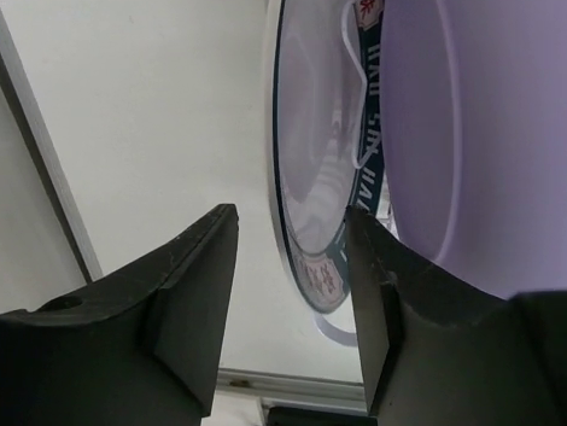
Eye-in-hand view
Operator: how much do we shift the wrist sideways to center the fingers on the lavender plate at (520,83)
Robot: Right: 2.3 inches
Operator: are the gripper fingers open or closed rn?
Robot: open
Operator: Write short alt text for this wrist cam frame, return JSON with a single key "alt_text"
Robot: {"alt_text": "Two dark gripper fingers spread apart in front of a rounded dark-rimmed item with lettering and a smooth purple object, over a white surface"}
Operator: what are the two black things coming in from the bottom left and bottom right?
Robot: the gripper's fingers
